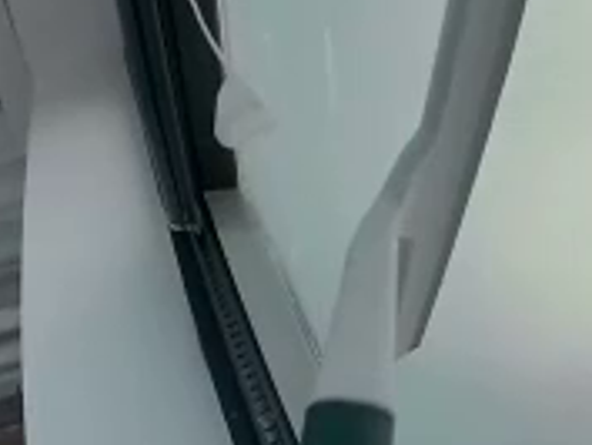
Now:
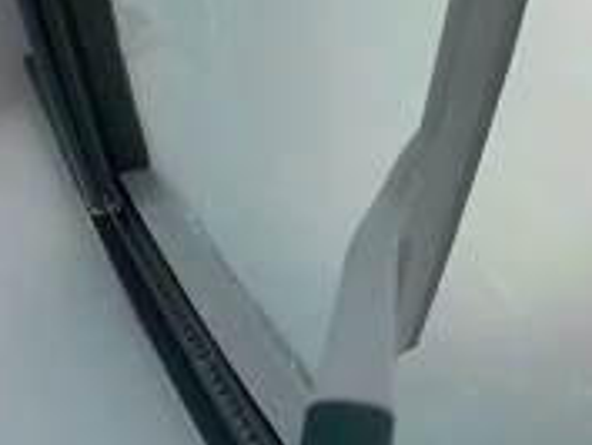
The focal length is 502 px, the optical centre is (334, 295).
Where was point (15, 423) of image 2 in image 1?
[55, 434]
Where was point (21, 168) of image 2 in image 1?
[103, 161]
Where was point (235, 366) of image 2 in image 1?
[292, 420]
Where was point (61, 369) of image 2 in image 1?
[111, 385]
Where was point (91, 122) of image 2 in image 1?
[176, 132]
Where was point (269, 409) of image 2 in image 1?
out of view
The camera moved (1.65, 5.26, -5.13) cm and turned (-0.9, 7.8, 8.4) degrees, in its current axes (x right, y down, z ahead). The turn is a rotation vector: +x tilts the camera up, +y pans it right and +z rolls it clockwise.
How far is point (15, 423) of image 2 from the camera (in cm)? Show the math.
In image 1: (55, 434)
Lens distortion: too large to triangulate
Depth by eye ≈ 55.8 cm
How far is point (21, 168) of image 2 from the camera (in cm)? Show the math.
In image 1: (103, 161)
Lens distortion: too large to triangulate
Depth by eye ≈ 88.2 cm
